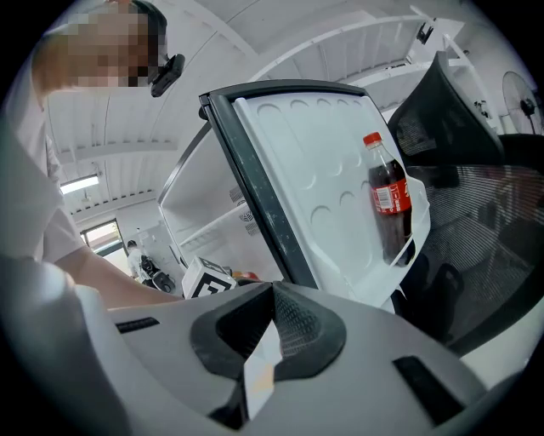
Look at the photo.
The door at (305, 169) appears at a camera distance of 17.1 cm.
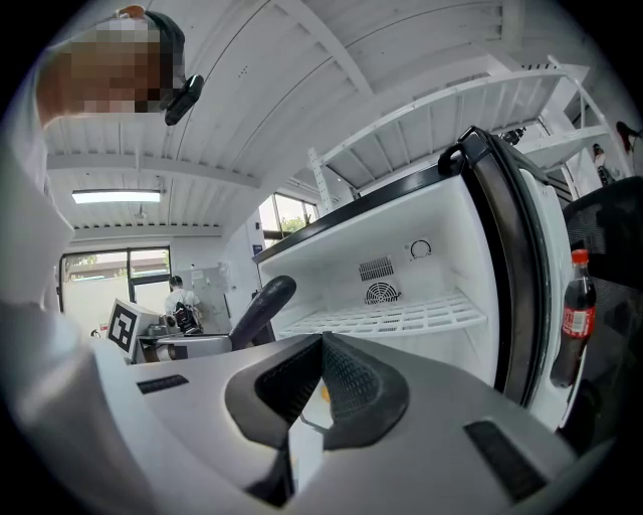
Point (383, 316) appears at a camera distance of 24.3 cm.
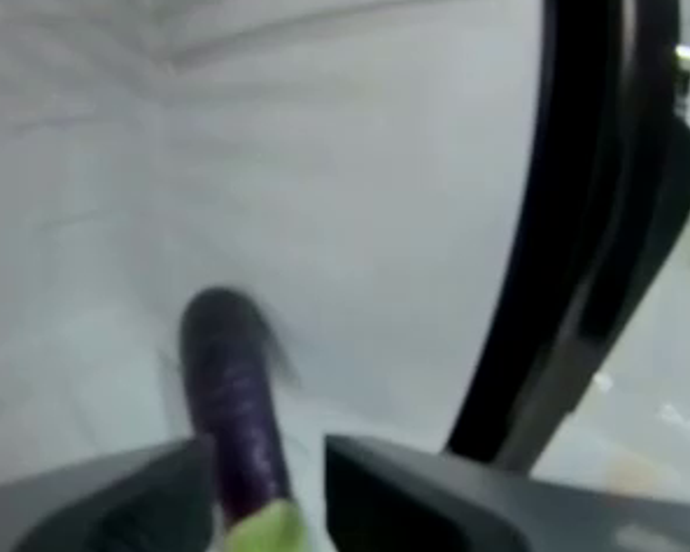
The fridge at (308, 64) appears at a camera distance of 12.5 cm.
